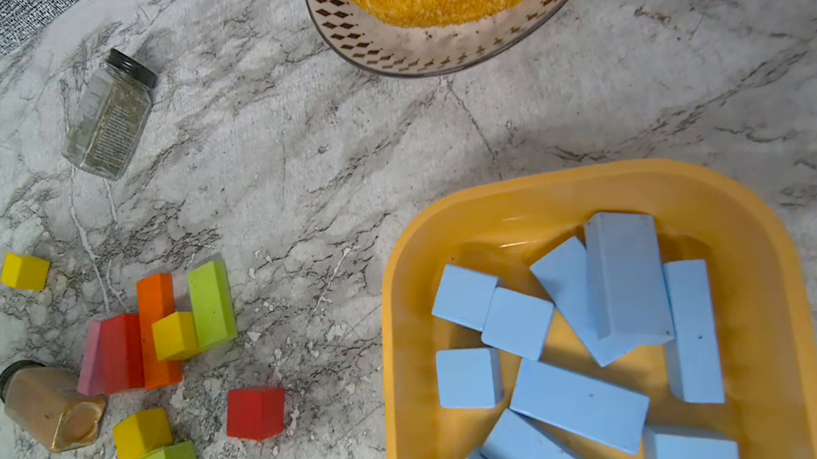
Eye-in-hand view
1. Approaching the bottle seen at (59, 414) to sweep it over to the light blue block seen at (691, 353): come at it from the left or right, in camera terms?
Left.
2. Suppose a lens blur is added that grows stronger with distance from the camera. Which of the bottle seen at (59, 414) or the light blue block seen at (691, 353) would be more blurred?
The bottle.
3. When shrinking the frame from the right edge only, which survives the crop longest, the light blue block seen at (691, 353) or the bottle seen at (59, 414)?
The bottle.
